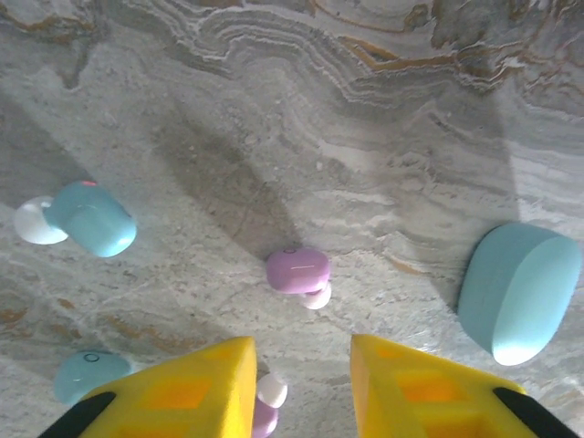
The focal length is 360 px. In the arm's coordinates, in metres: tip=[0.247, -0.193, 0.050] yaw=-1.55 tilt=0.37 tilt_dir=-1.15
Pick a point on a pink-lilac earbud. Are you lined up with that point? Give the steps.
Pink-lilac earbud: at (298, 271)
Going straight down, the gripper lands at: (265, 288)
Gap right in the picture: about 0.010 m
Gap up in the picture: about 0.008 m
Picture right, in the arm's axes = (cos(yaw), sin(yaw)) = (cos(-1.55), sin(-1.55)) = (0.021, -1.000)
Picture up, in the arm's axes = (-sin(yaw), cos(yaw)) = (1.000, 0.021)
Move = gap right * picture right + gap up * picture up = 0.010 * (0.021, -1.000) + 0.008 * (1.000, 0.021) = (0.008, -0.010) m
New position = tip + move = (0.247, -0.193) + (0.008, -0.010) = (0.255, -0.203) m
Length of the move = sqrt(0.008^2 + (-0.010)^2) = 0.013 m
Lined up (within 0.02 m)? 0.013 < 0.02, so yes
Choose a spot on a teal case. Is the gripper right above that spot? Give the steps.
Teal case: at (524, 268)
Going straight down, the gripper lands at: (265, 288)
Gap right in the picture: about 0.094 m
Gap up in the picture: about 0.003 m
Picture right, in the arm's axes = (cos(yaw), sin(yaw)) = (cos(-1.55), sin(-1.55)) = (0.021, -1.000)
Picture up, in the arm's axes = (-sin(yaw), cos(yaw)) = (1.000, 0.021)
Move = gap right * picture right + gap up * picture up = 0.094 * (0.021, -1.000) + 0.003 * (1.000, 0.021) = (0.005, -0.094) m
New position = tip + move = (0.247, -0.193) + (0.005, -0.094) = (0.252, -0.287) m
Length of the move = sqrt(0.005^2 + (-0.094)^2) = 0.094 m
Lined up (within 0.02 m)? 0.094 >= 0.02, so no
